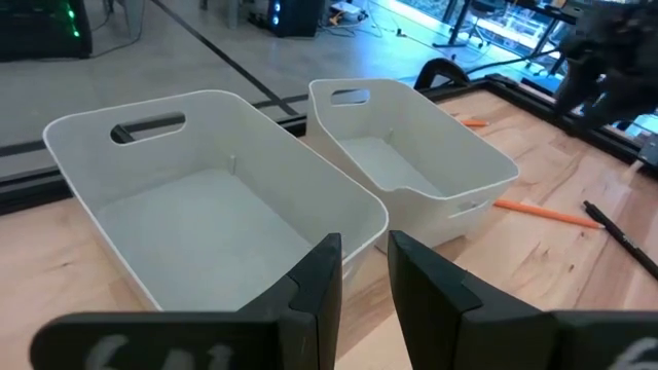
> Where would the orange pencil @ (515, 206) land, top or bottom, once the image is given a quarter-turn clockwise?
bottom
> Is the orange pencil @ (515, 206)'s pixel x-coordinate greater than half the image width?
yes
